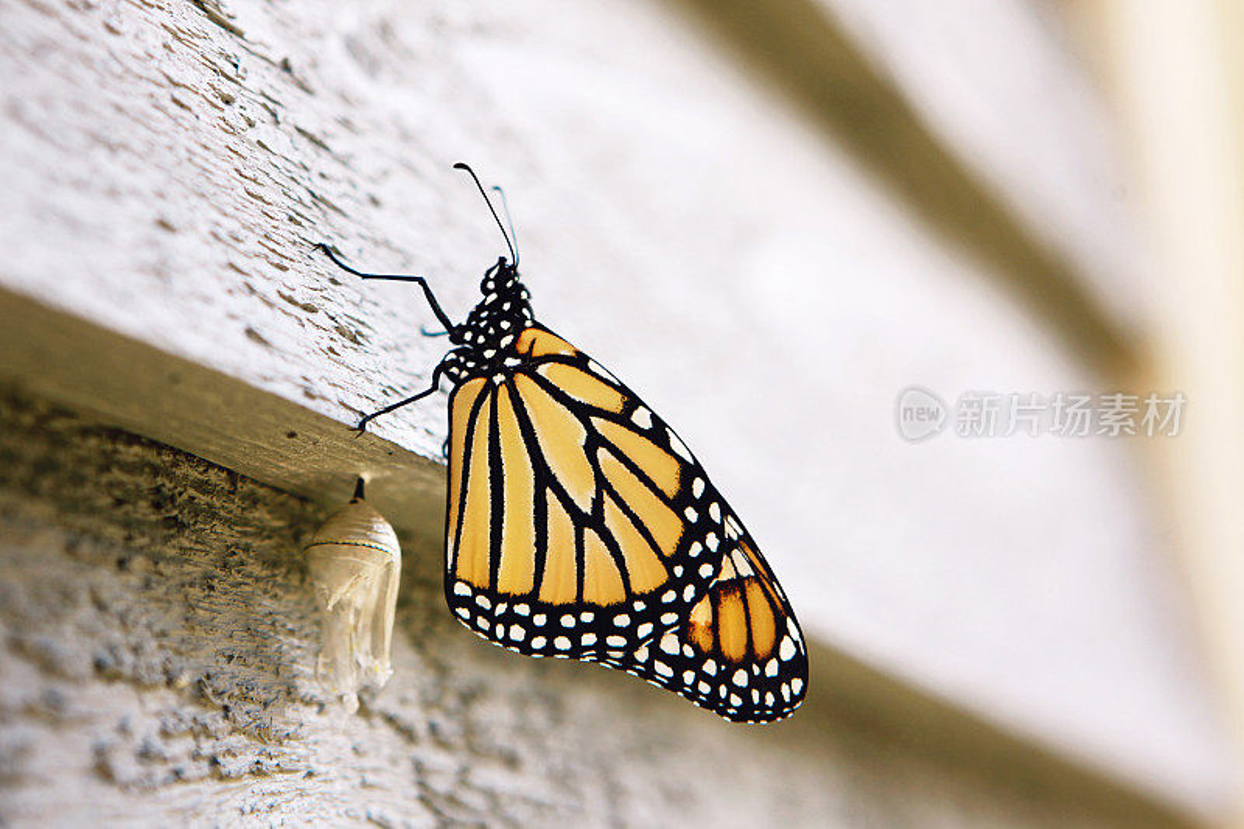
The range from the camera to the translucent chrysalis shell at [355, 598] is 12 cm.
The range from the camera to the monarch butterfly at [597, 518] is 15 cm.
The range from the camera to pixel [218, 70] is 12 cm.
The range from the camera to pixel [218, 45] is 12 cm.
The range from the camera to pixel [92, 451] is 11 cm.
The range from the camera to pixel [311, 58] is 14 cm.
